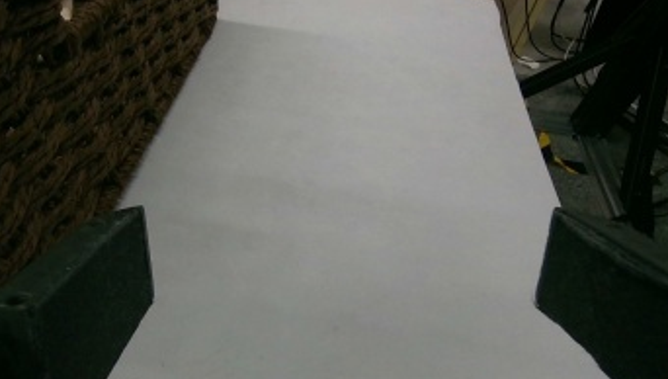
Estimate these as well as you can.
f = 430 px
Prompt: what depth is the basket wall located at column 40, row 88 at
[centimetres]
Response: 12.3

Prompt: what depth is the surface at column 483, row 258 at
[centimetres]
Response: 18.1

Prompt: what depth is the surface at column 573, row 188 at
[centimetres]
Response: 110.0

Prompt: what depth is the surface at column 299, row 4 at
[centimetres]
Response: 31.9

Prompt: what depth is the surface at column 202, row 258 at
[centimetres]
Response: 16.4

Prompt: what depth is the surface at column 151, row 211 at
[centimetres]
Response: 17.6

